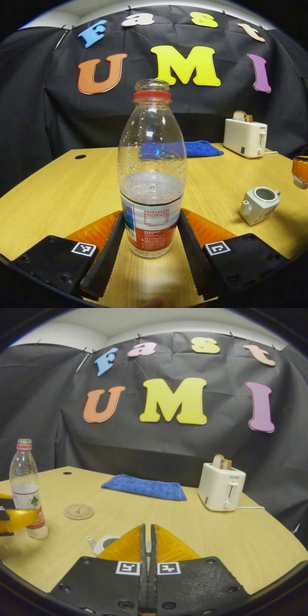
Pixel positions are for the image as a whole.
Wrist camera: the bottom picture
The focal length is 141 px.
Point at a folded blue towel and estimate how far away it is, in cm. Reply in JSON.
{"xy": [144, 487], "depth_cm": 62.0}
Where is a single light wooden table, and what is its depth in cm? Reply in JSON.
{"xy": [238, 539], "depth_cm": 27.2}
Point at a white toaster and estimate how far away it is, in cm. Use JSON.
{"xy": [221, 487], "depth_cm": 43.0}
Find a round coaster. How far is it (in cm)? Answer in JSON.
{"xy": [78, 512], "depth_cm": 36.2}
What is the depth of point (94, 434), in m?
0.921
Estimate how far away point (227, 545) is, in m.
0.254
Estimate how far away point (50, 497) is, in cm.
42.9
